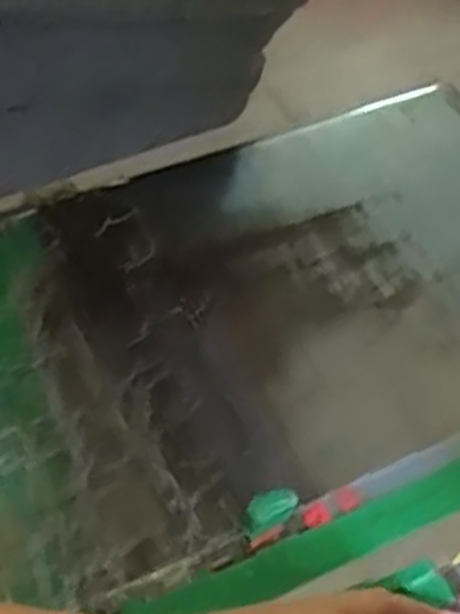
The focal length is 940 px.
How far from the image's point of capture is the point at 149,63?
50.4 centimetres

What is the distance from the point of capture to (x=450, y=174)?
1.872 feet

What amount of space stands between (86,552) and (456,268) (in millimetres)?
255

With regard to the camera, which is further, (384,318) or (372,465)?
(384,318)

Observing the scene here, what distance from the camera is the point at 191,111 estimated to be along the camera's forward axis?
0.558 metres

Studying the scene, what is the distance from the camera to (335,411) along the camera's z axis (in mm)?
461

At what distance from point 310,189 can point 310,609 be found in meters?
0.265

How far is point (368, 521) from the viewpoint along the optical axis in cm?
43.0

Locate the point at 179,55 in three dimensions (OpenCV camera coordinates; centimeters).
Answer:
(-2.7, -13.8, 50.8)

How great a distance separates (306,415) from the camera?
0.456 m

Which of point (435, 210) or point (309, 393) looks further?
point (435, 210)

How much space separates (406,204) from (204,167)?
12.2 centimetres

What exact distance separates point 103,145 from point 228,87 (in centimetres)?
8.5

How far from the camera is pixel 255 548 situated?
0.419 m

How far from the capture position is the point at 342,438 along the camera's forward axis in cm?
45.3

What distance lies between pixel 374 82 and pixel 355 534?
1.081 ft

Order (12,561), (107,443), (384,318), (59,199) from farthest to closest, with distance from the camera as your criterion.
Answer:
(59,199) → (384,318) → (107,443) → (12,561)

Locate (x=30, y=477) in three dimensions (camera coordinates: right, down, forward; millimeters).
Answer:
(-92, 78, 439)

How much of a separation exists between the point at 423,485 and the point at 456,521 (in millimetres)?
21

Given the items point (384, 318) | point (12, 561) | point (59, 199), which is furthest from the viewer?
point (59, 199)

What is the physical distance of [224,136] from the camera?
0.590m

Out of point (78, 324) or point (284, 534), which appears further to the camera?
point (78, 324)

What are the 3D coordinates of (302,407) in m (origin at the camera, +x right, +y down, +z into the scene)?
(0.034, 0.048, 0.459)
